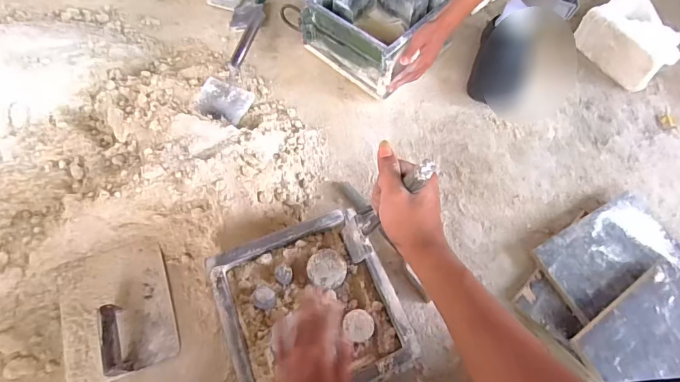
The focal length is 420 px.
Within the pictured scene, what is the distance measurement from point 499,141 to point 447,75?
0.195 m

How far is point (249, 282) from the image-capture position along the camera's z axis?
2.103ft

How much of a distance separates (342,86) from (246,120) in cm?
21.8

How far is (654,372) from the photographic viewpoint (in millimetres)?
640

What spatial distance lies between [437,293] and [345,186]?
0.437 m

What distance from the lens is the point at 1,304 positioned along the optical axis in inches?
26.71

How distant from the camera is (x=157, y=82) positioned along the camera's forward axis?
0.855 meters

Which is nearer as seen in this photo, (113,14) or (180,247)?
(180,247)

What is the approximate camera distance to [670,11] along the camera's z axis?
1.037 meters

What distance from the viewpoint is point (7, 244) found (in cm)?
71.3

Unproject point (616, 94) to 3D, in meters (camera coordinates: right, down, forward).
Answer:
(0.609, -0.212, 0.908)

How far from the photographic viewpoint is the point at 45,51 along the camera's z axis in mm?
807

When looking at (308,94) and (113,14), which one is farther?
(113,14)

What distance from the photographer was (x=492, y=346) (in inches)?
13.69

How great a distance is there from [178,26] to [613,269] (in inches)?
41.63

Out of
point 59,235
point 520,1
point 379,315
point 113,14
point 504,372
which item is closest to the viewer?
point 504,372

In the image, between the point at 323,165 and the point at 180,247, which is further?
the point at 323,165

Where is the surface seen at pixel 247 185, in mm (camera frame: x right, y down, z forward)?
(-160, -11, 740)

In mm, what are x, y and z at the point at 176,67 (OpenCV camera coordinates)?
(-356, -271, 912)

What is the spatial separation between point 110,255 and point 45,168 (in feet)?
0.640

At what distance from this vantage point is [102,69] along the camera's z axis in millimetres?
850

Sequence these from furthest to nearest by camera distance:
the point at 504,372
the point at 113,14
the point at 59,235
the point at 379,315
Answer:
the point at 113,14 > the point at 59,235 > the point at 379,315 > the point at 504,372

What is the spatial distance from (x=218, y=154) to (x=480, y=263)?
1.645 ft
